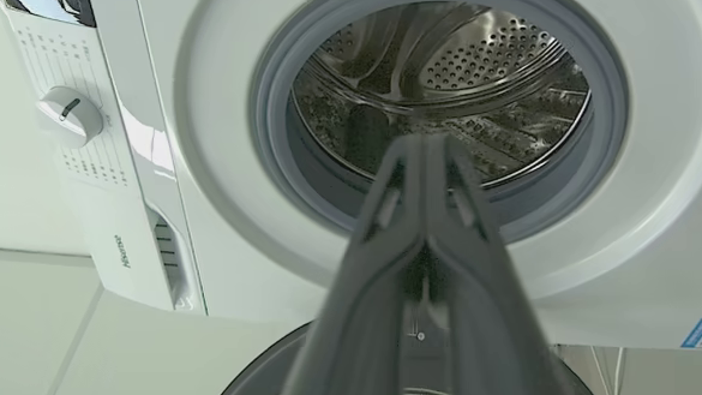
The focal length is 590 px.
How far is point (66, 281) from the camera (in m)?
1.420
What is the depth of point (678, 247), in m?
0.605
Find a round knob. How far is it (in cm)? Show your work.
Location: (71, 121)
Endpoints: (47, 94), (91, 138)
Size in the image = √((91 - 47)² + (138 - 94)²) = 62 px
True size ≈ 5.2 cm
Distance from the camera = focal length × true size / size in the image = 590 × 5.2 / 62 = 49.5 cm
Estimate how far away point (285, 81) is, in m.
0.503
